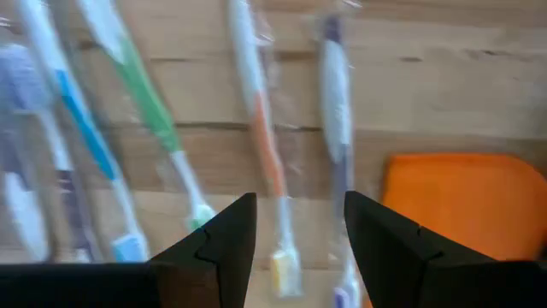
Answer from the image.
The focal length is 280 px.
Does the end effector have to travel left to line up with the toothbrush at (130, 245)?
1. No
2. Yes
2. Yes
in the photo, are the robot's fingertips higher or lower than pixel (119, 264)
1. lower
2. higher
2. higher
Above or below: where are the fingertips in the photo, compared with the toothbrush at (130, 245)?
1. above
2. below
1. above
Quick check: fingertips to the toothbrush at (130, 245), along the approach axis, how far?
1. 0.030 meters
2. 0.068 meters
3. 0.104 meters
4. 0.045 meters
4. 0.045 meters
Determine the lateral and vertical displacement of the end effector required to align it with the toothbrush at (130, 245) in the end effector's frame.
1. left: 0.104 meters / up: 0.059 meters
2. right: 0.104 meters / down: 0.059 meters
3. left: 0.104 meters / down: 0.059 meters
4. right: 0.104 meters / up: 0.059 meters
3. left: 0.104 meters / down: 0.059 meters
